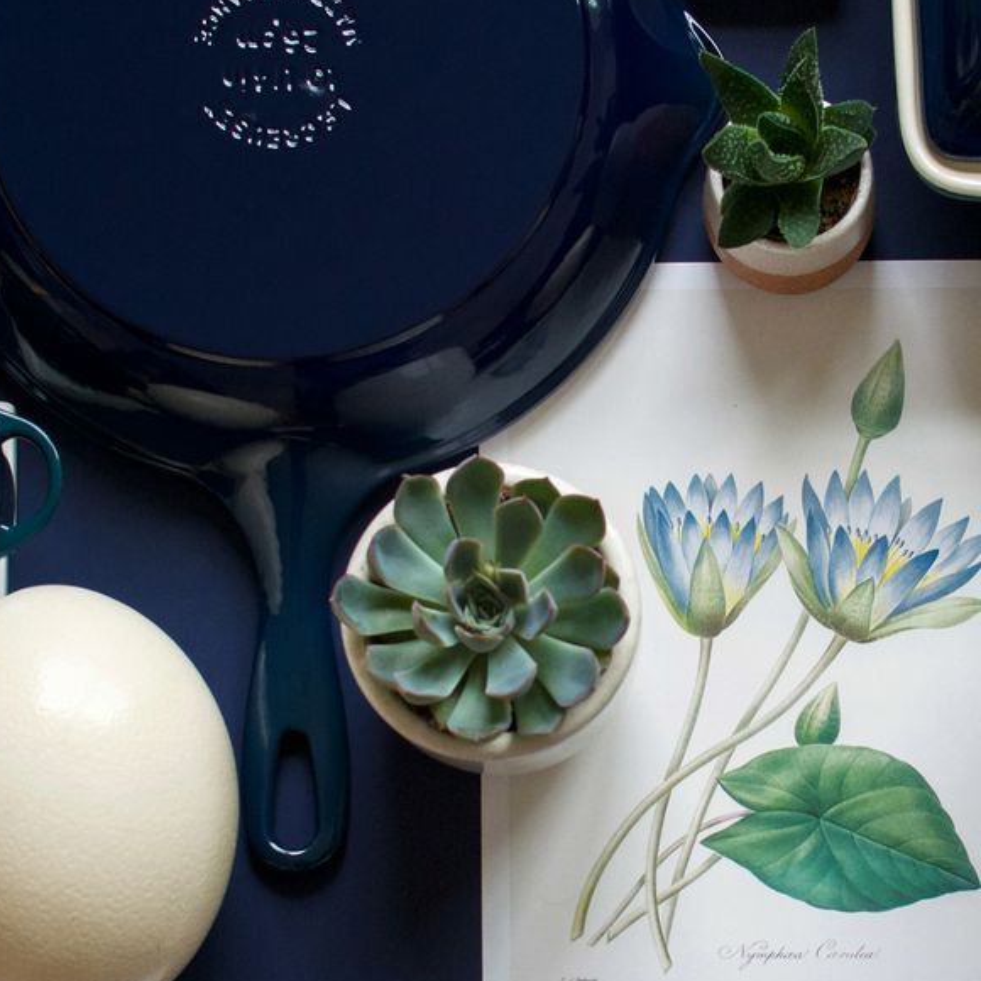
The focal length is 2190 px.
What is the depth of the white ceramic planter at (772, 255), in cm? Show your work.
Edge pixels: (703, 222), (874, 222)
Physical size ~ 8.0 cm
Size in pixels = 874 - 703 = 171 px
Depth = focal length * physical size / size in pixels = 2190 * 8.0 / 171 = 102.5 cm
